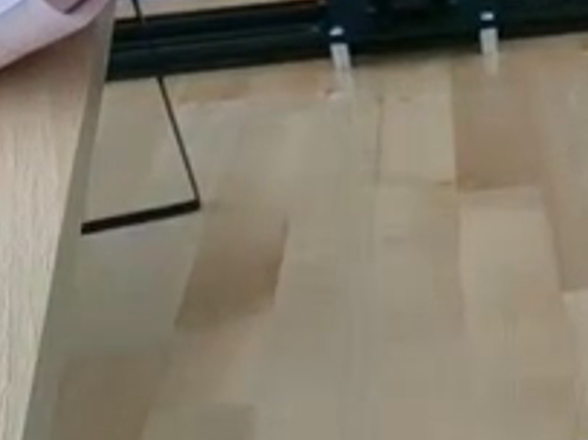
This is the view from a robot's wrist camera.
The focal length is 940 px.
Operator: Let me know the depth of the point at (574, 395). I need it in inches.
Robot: About 14.8 in
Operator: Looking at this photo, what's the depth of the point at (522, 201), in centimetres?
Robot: About 50.9 cm
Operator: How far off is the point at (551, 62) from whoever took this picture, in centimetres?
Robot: About 64.7 cm
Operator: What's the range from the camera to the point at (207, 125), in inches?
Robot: About 25.8 in
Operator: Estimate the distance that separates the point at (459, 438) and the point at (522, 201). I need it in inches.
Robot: About 7.1 in
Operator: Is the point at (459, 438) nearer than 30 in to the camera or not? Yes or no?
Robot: Yes
